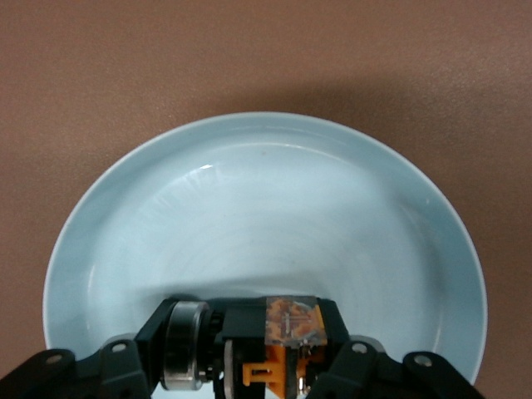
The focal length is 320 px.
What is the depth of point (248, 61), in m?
0.131
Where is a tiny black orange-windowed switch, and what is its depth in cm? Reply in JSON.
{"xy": [287, 336], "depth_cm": 11.9}
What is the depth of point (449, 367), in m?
0.100
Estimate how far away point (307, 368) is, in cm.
11.6
